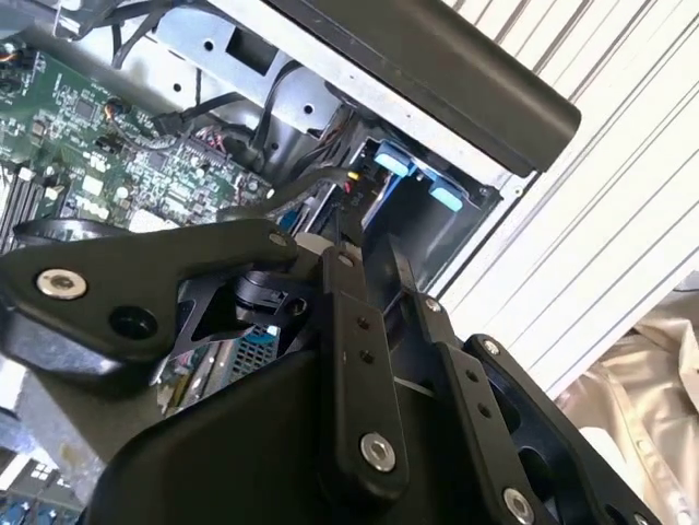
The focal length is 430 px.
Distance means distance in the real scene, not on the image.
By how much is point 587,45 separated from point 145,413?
378 millimetres

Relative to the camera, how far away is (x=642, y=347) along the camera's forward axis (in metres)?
0.74

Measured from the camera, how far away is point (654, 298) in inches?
16.70

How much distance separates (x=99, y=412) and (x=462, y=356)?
7.1cm

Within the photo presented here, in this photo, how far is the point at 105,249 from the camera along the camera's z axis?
0.08m

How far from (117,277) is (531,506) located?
0.08 meters

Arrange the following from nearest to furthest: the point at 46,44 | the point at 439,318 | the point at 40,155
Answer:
the point at 439,318
the point at 46,44
the point at 40,155

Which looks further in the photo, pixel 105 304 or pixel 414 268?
pixel 414 268

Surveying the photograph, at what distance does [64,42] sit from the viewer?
30.3 cm

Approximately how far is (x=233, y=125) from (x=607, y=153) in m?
0.30

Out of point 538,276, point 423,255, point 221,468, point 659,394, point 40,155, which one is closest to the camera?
point 221,468

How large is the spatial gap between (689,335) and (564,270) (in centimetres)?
51.2

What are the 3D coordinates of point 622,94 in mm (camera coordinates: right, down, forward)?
(214, -131, 335)

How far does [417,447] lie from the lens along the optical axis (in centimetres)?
7.6

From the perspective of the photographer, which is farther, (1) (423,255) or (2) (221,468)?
(1) (423,255)

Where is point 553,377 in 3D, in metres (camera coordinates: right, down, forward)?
(0.224, 0.127, 0.469)

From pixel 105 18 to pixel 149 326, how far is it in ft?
0.64

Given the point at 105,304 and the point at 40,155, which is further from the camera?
the point at 40,155

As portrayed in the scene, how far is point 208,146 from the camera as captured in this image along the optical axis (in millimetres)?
321

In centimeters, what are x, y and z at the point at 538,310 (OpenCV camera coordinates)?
(18.8, 4.8, 42.5)

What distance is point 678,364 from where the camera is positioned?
2.359ft

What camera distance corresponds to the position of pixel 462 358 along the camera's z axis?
0.10m

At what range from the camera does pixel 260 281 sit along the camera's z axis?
10.2cm
